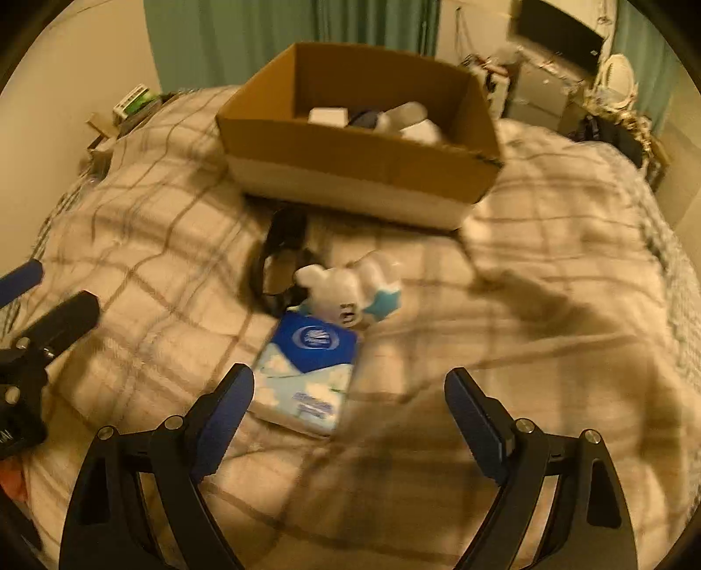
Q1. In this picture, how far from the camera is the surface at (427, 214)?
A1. 0.210 m

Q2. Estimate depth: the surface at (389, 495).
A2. 0.093 m

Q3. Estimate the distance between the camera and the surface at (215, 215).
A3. 0.198 m

